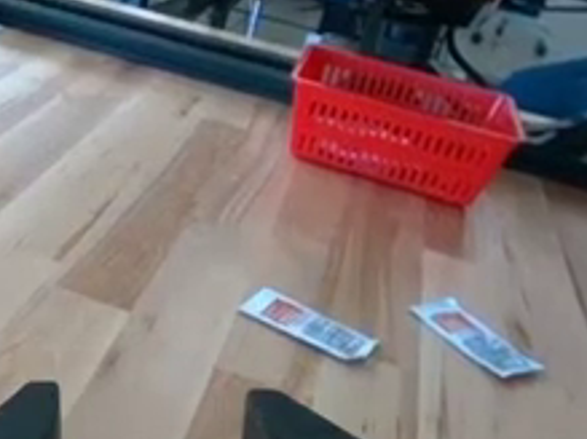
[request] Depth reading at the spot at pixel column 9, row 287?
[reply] ~38.4 centimetres
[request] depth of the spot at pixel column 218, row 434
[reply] ~33.7 centimetres
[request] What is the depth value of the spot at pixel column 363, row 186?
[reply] ~62.1 centimetres
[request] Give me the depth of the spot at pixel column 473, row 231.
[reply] ~60.4 centimetres
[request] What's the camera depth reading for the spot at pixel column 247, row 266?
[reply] ~47.0 centimetres
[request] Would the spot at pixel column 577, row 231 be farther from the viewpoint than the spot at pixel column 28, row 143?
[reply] Yes
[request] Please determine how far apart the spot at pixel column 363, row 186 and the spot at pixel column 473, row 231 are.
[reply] ~7.7 centimetres
